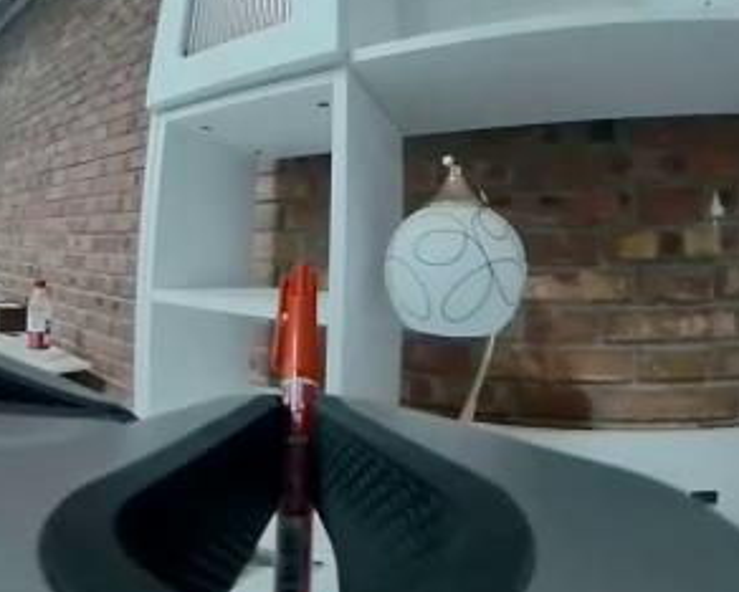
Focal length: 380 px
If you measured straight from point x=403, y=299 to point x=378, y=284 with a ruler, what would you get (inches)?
4.3
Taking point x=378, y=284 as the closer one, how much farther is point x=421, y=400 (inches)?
7.8
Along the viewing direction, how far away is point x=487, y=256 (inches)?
12.3
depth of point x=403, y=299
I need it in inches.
13.7
